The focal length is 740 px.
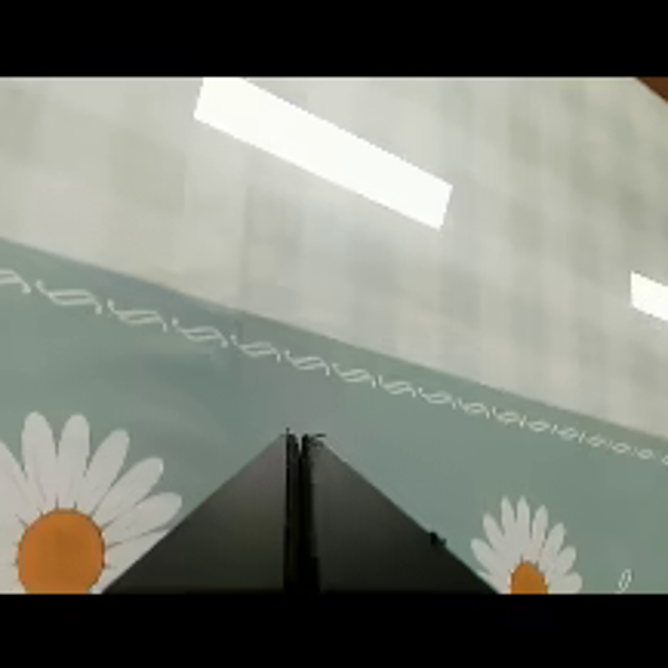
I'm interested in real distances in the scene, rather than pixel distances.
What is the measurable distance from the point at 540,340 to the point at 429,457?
163mm

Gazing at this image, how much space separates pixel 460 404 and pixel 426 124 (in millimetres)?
205

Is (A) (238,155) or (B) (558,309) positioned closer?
(A) (238,155)

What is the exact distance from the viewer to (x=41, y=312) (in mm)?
331

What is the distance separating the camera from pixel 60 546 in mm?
310

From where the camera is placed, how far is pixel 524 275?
576mm

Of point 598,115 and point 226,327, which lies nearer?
point 226,327

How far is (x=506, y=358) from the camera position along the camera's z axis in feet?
1.77

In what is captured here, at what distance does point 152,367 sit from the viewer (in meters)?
0.36

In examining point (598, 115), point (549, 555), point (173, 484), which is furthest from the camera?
point (598, 115)

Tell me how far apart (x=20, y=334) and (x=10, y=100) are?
11.5 cm

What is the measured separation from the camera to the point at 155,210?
1.255ft

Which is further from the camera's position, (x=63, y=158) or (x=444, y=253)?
(x=444, y=253)

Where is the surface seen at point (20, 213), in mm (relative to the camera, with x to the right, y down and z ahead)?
(-145, -55, 337)

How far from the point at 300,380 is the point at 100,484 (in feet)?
0.43

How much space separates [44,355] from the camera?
0.33 m

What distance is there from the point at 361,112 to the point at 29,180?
238 millimetres

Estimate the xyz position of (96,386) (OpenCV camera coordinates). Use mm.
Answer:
(-110, 24, 339)

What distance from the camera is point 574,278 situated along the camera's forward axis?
61.9cm

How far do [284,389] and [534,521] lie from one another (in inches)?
8.52

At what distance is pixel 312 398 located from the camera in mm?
417

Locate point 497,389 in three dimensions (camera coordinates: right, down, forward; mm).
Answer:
(115, 39, 524)

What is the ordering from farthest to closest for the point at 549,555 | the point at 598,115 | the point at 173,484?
the point at 598,115 > the point at 549,555 > the point at 173,484
